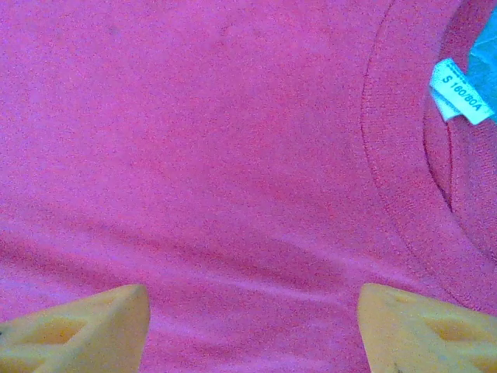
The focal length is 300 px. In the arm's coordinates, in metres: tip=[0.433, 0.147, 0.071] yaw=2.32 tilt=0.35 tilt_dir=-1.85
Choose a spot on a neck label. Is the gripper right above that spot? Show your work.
Neck label: at (460, 93)
Spot straight below the gripper: (272, 242)
Gap right in the image ~ 0.075 m
Gap up in the image ~ 0.065 m
Image right, in the arm's axes = (cos(yaw), sin(yaw)) = (cos(2.32), sin(2.32)) = (-0.681, 0.732)
Image up, in the arm's axes = (-sin(yaw), cos(yaw)) = (-0.732, -0.681)
Move = gap right * image right + gap up * image up = 0.075 * (-0.681, 0.732) + 0.065 * (-0.732, -0.681) = (-0.099, 0.011) m
Target = tip + move = (0.433, 0.147) + (-0.099, 0.011) = (0.334, 0.158) m
Distance to move = sqrt((-0.099)**2 + 0.011**2) = 0.100 m
Lined up (within 0.02 m)? 0.100 >= 0.02, so no
